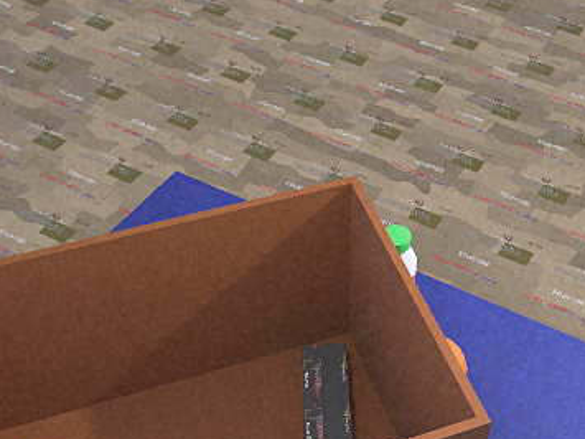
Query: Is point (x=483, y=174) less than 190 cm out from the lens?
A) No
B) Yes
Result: A
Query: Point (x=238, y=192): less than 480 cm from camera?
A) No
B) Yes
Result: B
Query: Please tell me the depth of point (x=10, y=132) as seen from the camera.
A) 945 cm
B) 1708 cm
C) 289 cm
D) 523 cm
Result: C
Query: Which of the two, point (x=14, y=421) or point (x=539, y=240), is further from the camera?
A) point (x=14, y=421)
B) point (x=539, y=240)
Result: B
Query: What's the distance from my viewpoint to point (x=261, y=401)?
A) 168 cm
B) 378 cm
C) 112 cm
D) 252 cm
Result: C
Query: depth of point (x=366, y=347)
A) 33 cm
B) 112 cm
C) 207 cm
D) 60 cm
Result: B
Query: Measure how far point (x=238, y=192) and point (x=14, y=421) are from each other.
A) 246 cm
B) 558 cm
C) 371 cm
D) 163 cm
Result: D
